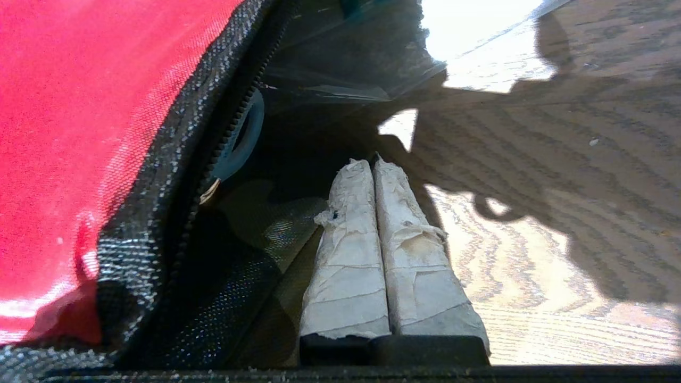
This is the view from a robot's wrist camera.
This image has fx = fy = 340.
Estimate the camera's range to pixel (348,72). 174 millimeters.
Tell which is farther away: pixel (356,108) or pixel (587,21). Pixel (356,108).
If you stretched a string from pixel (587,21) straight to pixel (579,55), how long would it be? 12 millimeters.
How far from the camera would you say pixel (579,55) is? 134 millimeters.
